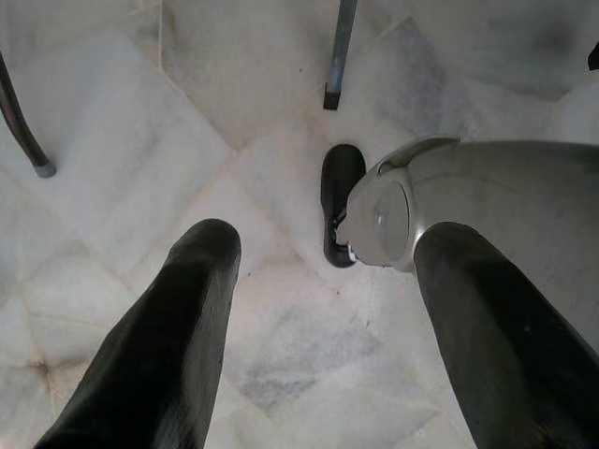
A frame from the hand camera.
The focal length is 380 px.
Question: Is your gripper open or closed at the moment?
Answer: My gripper is open, with a wide gap between its two fingers.

Question: For this image, determine the depth of the marble floor at (270,84).
Answer: ~567 mm.

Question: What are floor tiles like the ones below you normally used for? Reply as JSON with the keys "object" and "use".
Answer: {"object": "floor tiles", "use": "covering a floor with a hard, durable surface that is easy to clean"}

Question: 1000 mm — is the point at (230,410) closer than that to the camera? Yes or no?
Answer: Yes.

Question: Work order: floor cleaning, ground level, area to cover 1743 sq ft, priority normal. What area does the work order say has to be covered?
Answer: 1743 sq ft

Question: depth of the point at (346,272)
Answer: ~620 mm.

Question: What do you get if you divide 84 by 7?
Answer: Dividing 84 by 7 gives 12.

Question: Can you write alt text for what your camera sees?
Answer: Two black gripper fingers reach over a marble-tiled floor where a grey device and a small black object sit near metal legs.

